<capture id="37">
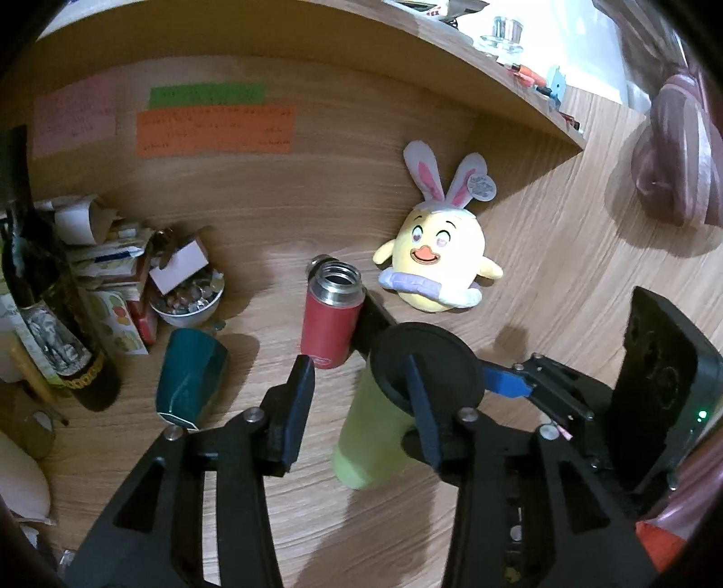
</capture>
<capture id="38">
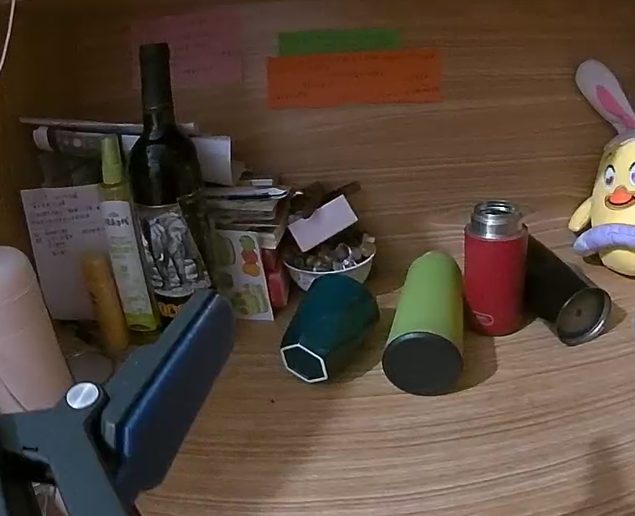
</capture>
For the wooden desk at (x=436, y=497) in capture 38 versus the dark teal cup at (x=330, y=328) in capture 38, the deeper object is the dark teal cup.
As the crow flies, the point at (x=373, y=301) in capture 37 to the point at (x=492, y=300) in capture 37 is 233 mm.
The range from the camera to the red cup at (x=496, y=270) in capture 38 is 420 mm.
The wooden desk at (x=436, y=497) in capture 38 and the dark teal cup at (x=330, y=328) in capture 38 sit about 172 mm from each other.
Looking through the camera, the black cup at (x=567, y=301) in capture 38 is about 393 mm away.
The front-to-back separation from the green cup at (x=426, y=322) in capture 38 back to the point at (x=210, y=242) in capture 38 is 72 mm.
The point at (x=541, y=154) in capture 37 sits 320 mm from the camera.
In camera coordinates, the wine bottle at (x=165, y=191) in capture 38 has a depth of 404 mm.
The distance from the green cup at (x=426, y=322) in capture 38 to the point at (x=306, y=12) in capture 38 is 375 mm.
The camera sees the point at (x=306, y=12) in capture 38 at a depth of 510 mm.
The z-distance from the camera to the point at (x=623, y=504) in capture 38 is 239 mm.
